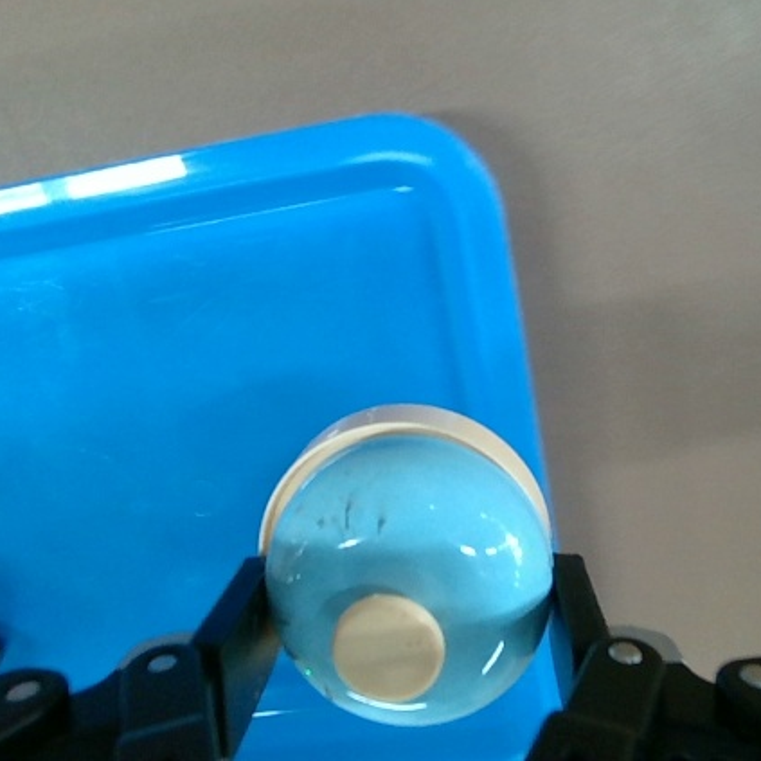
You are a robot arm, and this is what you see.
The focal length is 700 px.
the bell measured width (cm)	5.4
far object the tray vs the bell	tray
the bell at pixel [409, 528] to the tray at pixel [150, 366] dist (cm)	18.5
